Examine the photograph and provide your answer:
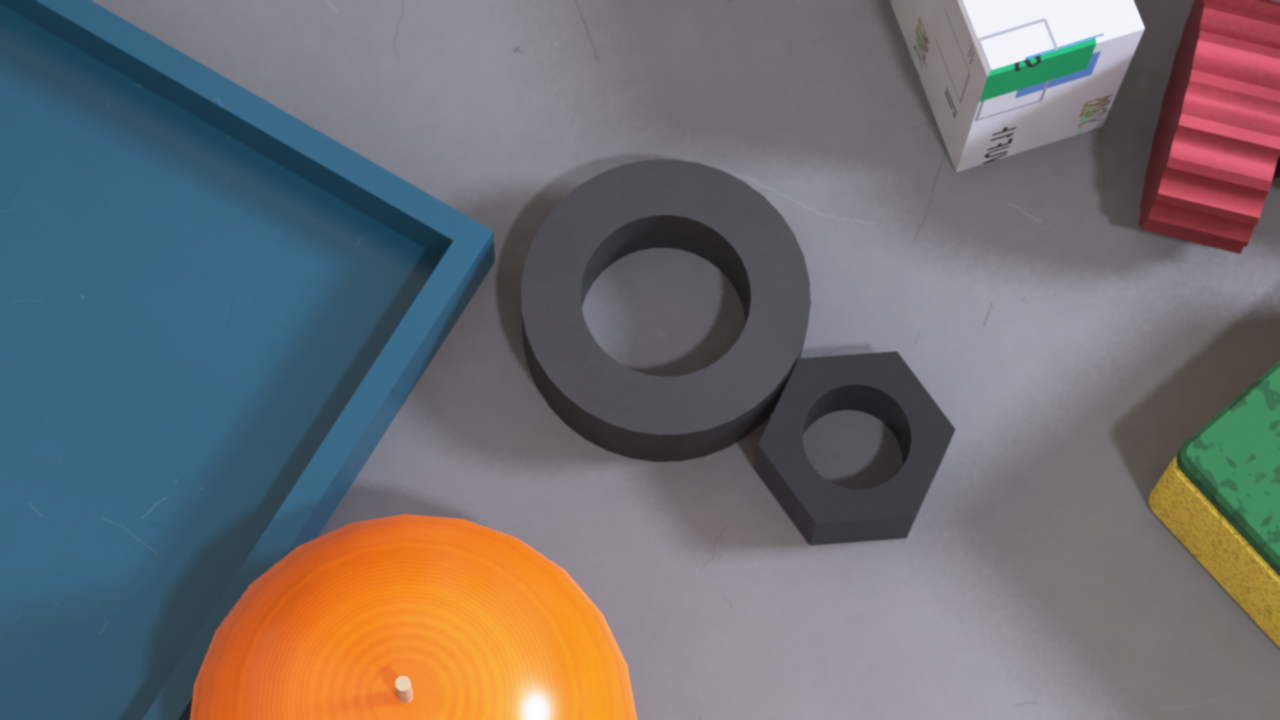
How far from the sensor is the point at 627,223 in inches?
25.22

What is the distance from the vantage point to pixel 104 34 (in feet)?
2.13

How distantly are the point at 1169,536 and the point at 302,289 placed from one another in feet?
0.56

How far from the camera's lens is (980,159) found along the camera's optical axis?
66.2cm

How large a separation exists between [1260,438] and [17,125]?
245mm

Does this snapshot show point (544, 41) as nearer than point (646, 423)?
No

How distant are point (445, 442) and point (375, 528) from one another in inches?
2.55

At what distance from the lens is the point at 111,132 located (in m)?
0.66

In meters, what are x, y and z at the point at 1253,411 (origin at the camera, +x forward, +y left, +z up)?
(0.614, -0.111, -0.009)

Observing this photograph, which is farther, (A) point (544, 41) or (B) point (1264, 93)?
(A) point (544, 41)

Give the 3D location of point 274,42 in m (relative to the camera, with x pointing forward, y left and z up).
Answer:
(0.670, 0.072, 0.063)

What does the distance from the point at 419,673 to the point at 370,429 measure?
0.273 feet

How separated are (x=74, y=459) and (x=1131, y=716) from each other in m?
0.20

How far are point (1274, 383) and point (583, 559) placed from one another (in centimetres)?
13.3

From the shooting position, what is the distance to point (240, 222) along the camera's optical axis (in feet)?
2.15

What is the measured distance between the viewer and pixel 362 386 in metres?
0.63

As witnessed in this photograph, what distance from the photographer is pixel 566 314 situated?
0.64 metres

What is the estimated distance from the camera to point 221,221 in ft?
2.15

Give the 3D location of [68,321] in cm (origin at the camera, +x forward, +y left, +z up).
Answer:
(64.9, 10.9, 0.7)

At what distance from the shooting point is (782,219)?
0.64 meters
